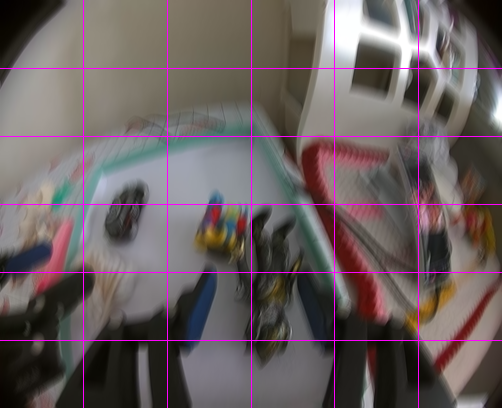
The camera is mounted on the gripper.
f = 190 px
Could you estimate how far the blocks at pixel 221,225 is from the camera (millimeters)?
~138 millimetres
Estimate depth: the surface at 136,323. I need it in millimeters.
~65 millimetres
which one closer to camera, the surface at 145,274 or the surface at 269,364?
the surface at 269,364
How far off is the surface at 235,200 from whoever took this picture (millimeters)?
~194 millimetres
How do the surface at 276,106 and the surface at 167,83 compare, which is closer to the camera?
the surface at 167,83
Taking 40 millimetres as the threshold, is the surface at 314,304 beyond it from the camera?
yes
